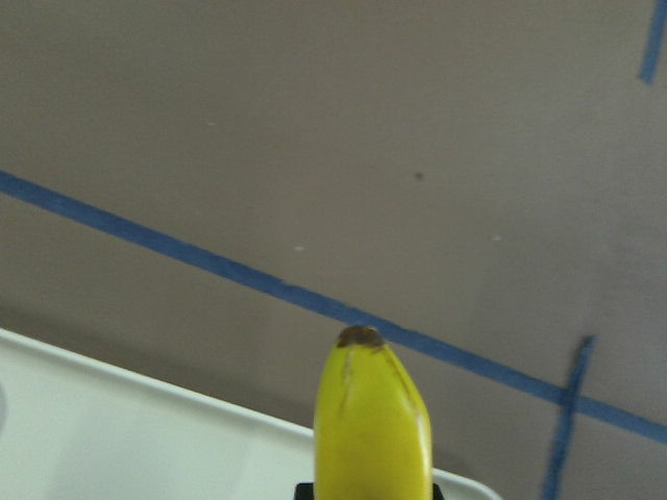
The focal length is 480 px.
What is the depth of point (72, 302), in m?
0.24
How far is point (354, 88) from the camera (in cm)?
28.1
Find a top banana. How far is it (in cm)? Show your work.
Location: (371, 416)
Endpoints: (315, 413), (426, 413)
Apparent size = 426 − 315 = 111 px
Actual size ≈ 3.0 cm
Distance from the camera = focal length × actual size ÷ apparent size = 480 × 3.0 ÷ 111 = 13.0 cm
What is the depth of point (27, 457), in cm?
22.3
